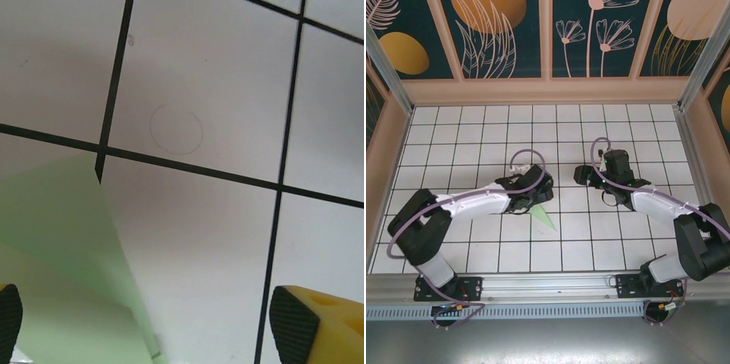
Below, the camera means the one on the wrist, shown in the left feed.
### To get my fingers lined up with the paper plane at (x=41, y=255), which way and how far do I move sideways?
left 4.6 cm

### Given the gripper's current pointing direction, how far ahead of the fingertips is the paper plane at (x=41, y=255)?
3.9 cm

